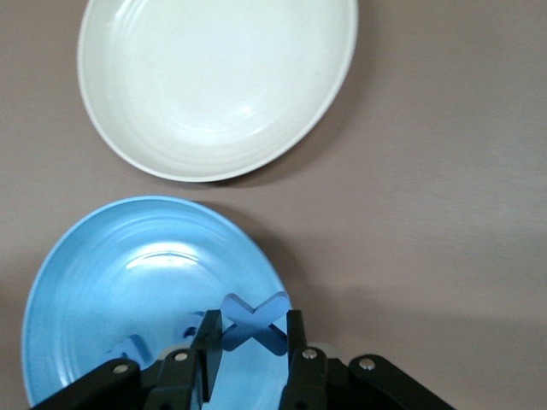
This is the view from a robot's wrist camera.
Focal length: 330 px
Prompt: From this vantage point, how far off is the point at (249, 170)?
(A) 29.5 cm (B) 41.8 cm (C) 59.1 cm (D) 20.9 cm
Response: D

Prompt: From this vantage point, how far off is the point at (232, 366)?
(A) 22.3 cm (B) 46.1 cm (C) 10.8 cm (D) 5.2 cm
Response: A

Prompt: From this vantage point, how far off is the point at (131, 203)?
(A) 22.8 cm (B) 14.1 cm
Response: A

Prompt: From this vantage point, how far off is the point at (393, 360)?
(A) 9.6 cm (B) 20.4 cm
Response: B

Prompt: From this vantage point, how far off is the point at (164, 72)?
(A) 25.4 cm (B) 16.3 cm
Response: A

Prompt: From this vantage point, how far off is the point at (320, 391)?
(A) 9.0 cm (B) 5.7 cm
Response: A

